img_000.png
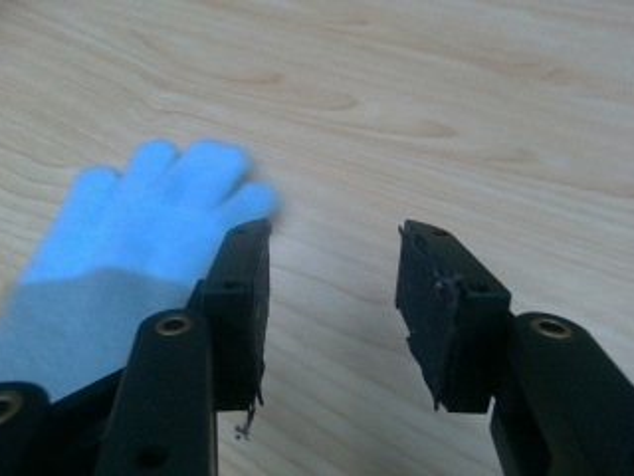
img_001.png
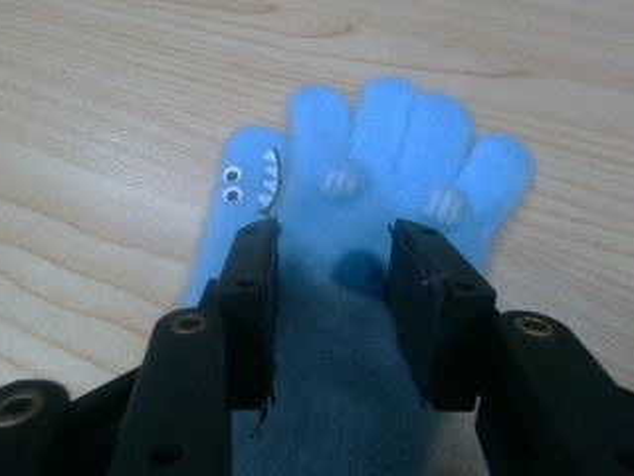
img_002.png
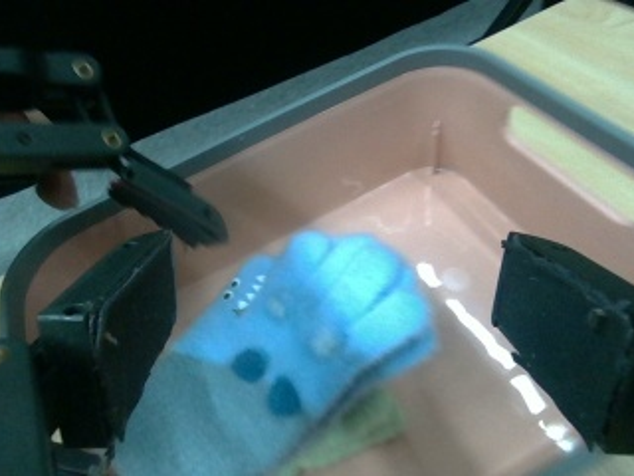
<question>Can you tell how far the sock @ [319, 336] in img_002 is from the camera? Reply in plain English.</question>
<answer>The sock @ [319, 336] in img_002 has a depth from the camera of 0.166 metres.</answer>
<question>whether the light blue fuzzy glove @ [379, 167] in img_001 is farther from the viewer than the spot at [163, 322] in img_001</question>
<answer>Yes</answer>
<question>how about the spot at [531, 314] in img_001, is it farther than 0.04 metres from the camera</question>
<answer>Yes</answer>
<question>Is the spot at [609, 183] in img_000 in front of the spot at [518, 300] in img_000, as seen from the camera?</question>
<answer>No</answer>
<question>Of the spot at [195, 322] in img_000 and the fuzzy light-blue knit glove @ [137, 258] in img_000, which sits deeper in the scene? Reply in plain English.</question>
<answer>Measured from the camera, the farther of the spot at [195, 322] in img_000 and the fuzzy light-blue knit glove @ [137, 258] in img_000 is the fuzzy light-blue knit glove @ [137, 258] in img_000.</answer>
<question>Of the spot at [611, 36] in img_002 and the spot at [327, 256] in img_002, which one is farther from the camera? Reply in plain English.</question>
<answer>Between the spot at [327, 256] in img_002 and the spot at [611, 36] in img_002, the one lying at greater depth is the spot at [611, 36] in img_002.</answer>
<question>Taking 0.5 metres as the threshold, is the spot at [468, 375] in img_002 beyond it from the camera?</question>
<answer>No</answer>
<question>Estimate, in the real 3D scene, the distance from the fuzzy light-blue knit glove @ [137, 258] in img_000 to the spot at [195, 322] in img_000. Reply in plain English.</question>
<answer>The vector from the fuzzy light-blue knit glove @ [137, 258] in img_000 to the spot at [195, 322] in img_000 has a length of 0.102 metres.</answer>
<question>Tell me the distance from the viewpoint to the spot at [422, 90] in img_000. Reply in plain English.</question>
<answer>The spot at [422, 90] in img_000 lies at roughly 0.221 metres from the camera.</answer>
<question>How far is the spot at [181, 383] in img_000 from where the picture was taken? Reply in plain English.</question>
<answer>The spot at [181, 383] in img_000 appears at a camera distance of 0.055 metres.</answer>
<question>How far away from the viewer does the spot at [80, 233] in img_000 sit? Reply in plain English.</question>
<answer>From the lens, the spot at [80, 233] in img_000 is about 0.167 metres away.</answer>
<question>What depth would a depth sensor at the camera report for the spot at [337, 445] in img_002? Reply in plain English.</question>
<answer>The camera's distance to the spot at [337, 445] in img_002 comes out to 0.178 metres.</answer>
